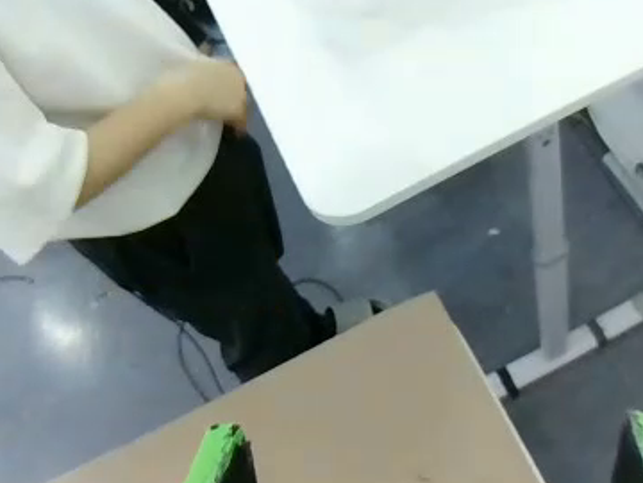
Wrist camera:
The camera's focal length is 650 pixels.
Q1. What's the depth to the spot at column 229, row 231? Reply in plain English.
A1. The depth of the spot at column 229, row 231 is 2.6 ft.

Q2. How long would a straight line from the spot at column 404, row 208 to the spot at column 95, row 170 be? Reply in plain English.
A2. The straight-line distance between the spot at column 404, row 208 and the spot at column 95, row 170 is 3.7 ft.

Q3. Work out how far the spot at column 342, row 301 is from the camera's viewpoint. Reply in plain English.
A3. The spot at column 342, row 301 sits 5.0 ft from the camera.

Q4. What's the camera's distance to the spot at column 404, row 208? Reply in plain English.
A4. Relative to the camera, the spot at column 404, row 208 sits at a depth of 5.3 ft.

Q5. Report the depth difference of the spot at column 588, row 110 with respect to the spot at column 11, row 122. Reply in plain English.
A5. The range offset of the spot at column 588, row 110 beyond the spot at column 11, row 122 is 3.4 ft.

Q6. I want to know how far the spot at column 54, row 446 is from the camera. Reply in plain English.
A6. The distance between the lens and the spot at column 54, row 446 is 5.1 ft.

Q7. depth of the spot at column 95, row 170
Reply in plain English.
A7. The camera sees the spot at column 95, row 170 at a depth of 1.8 ft.

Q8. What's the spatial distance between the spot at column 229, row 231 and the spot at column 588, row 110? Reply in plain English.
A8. The distance of the spot at column 229, row 231 from the spot at column 588, row 110 is about 3.7 ft.

